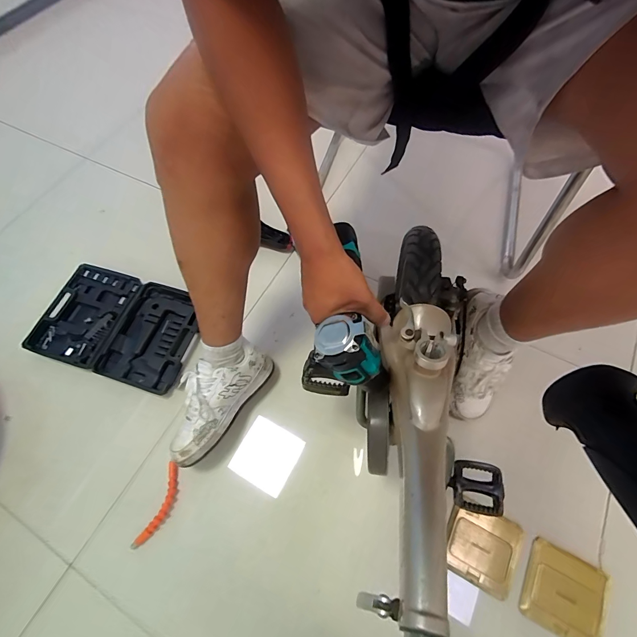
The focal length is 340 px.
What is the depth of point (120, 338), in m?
0.795
